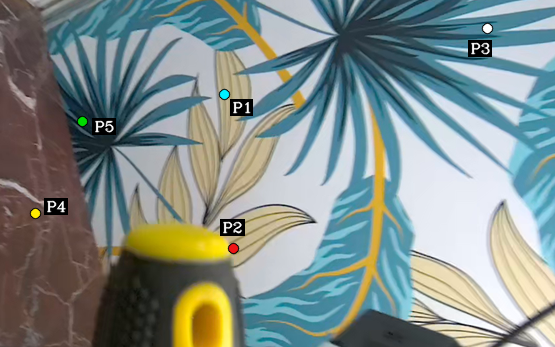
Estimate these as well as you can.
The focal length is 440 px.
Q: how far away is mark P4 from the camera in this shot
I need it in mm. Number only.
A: 513
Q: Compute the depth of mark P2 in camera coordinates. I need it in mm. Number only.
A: 729
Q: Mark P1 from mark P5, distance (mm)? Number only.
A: 264
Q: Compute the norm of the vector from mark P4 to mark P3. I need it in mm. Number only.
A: 670
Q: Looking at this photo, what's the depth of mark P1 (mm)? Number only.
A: 756
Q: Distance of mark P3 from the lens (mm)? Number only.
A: 751
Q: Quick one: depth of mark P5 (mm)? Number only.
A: 762
